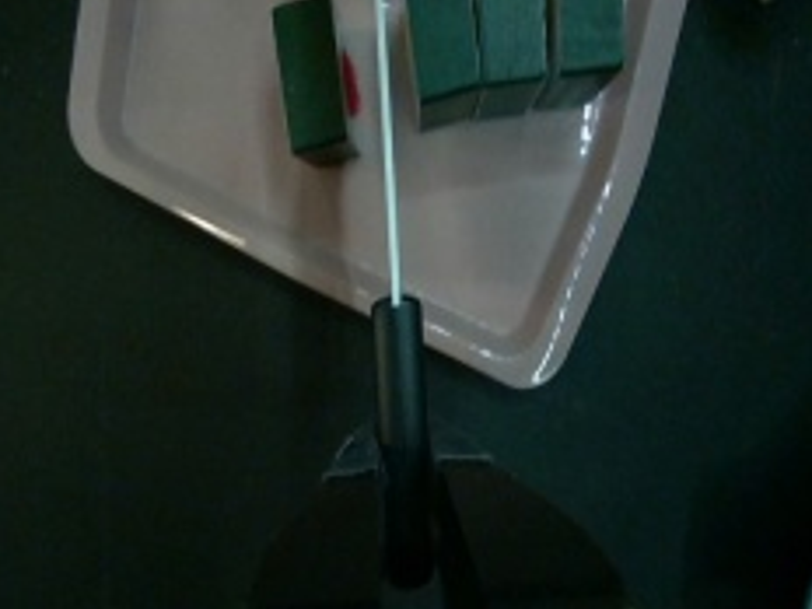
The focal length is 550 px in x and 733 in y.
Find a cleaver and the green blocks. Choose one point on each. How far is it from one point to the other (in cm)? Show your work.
Cleaver: pixel (400, 376), depth ≈ 12.0 cm
Green blocks: pixel (491, 12), depth ≈ 17.4 cm
Gap in the image plane ≈ 9.3 cm
Depth gap = 17.4 − 12.0 = 5.4 cm
Straight-line distance = √(gap in the image plane² + depth gap²) = √(9.3² + 5.4²) = 10.8 cm
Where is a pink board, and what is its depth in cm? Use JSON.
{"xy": [176, 159], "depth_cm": 22.0}
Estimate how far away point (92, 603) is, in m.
0.236
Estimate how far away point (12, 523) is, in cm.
23.6
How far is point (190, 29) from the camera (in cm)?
21.6
